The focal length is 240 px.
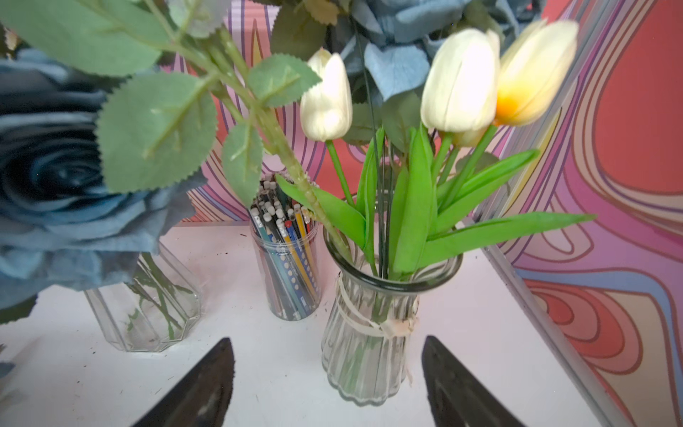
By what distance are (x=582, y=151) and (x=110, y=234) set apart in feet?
1.76

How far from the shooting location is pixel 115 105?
6.7 cm

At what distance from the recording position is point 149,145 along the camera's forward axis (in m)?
0.07

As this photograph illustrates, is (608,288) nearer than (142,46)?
No

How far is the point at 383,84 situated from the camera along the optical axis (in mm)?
129

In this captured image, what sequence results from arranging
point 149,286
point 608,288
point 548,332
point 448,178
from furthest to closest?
point 548,332, point 608,288, point 149,286, point 448,178

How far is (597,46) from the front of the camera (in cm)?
33.9

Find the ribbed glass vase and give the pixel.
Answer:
(370,351)

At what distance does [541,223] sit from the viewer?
12.8 centimetres

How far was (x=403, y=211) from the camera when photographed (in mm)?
165

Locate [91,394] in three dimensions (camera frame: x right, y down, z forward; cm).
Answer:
(-28.4, 20.1, 28.4)

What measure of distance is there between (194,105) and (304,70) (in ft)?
0.16

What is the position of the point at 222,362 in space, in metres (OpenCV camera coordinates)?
(-0.038, 0.050, 0.085)

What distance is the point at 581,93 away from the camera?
0.36 meters

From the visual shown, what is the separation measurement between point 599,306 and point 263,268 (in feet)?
1.48

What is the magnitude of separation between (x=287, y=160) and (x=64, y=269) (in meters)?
0.09

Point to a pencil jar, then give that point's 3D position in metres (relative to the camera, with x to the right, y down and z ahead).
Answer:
(284,266), at (-0.055, 0.059, 0.287)

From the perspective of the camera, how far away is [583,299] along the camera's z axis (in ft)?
1.12

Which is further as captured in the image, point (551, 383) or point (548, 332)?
point (548, 332)
